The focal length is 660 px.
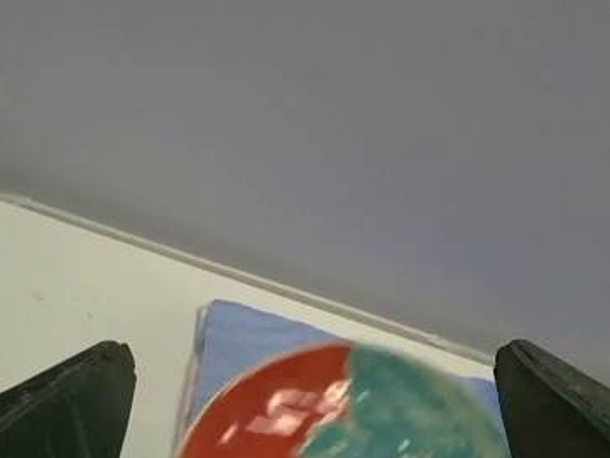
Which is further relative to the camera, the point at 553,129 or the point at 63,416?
the point at 553,129

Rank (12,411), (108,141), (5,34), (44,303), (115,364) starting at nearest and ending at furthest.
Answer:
(12,411)
(115,364)
(44,303)
(5,34)
(108,141)

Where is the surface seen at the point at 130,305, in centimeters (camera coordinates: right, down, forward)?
(-17.8, 7.9, 68.4)

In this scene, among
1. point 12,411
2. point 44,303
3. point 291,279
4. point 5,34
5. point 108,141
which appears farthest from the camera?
point 291,279

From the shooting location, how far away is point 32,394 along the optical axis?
0.110 metres

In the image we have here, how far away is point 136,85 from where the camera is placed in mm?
716

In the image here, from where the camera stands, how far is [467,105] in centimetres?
71.5

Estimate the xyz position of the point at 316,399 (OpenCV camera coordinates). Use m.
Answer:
(0.007, 0.098, 0.374)

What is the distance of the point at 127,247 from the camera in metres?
0.761

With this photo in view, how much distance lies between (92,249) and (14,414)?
66.0 cm

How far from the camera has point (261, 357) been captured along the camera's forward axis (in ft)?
2.241

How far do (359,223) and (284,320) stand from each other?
147mm

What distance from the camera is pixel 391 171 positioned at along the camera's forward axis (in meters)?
0.757

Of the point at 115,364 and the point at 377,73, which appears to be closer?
the point at 115,364

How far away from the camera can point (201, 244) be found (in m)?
0.814

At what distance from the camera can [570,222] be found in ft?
2.563

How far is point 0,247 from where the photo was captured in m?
0.677

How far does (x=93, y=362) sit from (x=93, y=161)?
670mm

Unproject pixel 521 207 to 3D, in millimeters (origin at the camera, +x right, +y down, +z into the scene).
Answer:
(256, -26, 773)

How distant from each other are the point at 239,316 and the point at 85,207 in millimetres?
231

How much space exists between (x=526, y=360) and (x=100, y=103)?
0.674m

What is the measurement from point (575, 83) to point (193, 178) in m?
0.431

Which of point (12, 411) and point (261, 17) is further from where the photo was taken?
point (261, 17)
